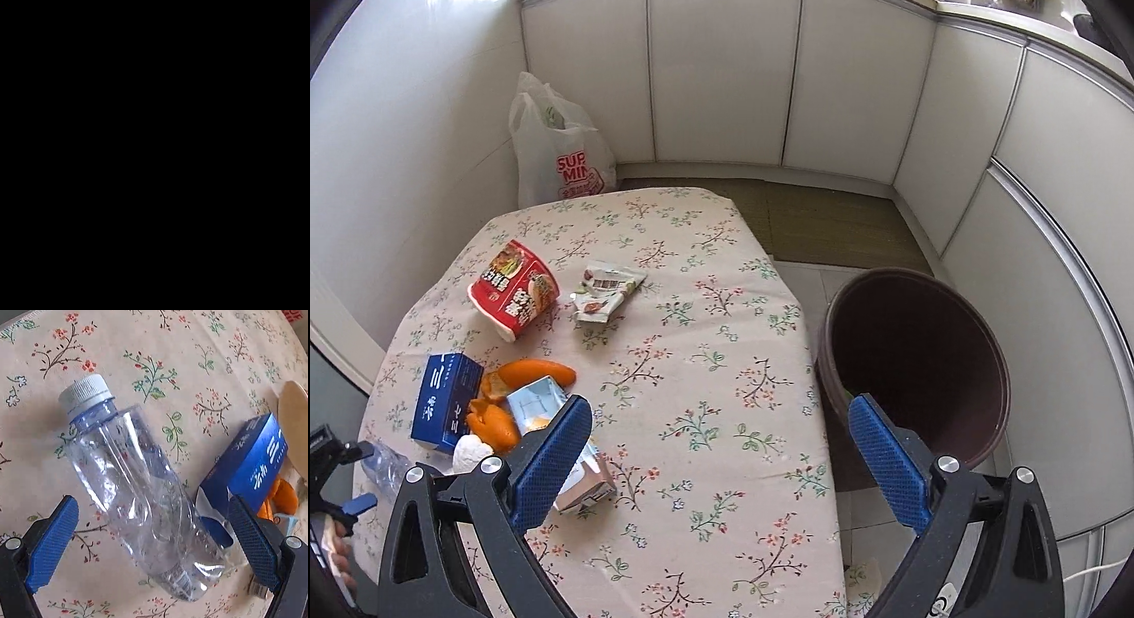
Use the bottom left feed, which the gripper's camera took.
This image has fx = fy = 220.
Operator: The bottle @ [133, 486] width?
Robot: ~5.2 cm
